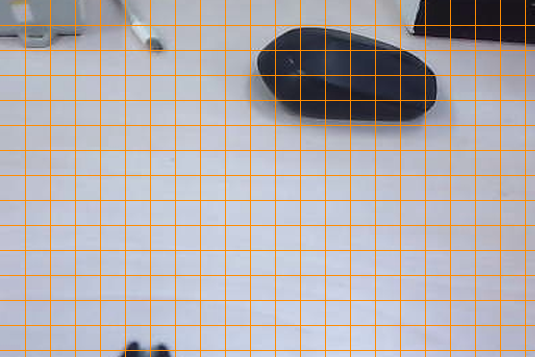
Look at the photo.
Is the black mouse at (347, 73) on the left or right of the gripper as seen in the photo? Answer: right
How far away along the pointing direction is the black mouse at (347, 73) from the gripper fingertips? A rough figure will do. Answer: 22 cm
